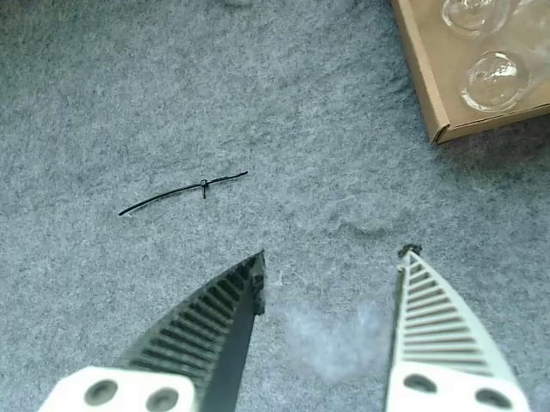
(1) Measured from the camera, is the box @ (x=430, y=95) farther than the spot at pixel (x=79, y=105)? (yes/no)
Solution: no
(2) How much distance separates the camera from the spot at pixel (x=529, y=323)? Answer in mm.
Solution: approx. 224 mm
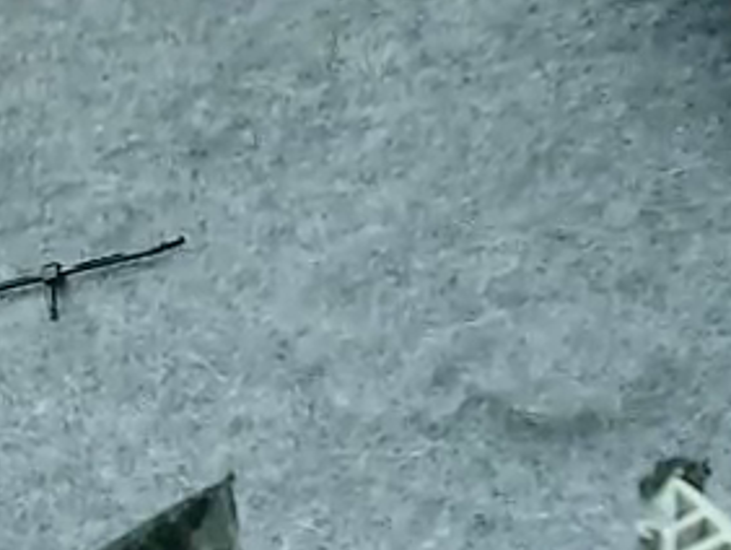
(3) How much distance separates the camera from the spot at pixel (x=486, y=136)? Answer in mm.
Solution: approx. 263 mm
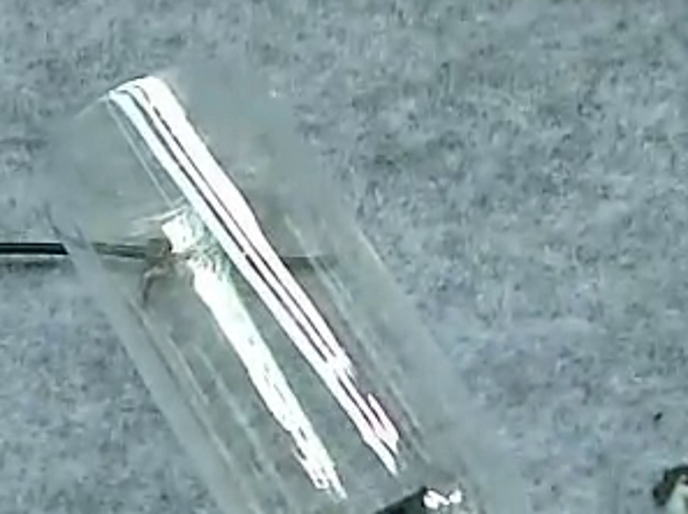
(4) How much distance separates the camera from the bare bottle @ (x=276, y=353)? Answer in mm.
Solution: approx. 189 mm
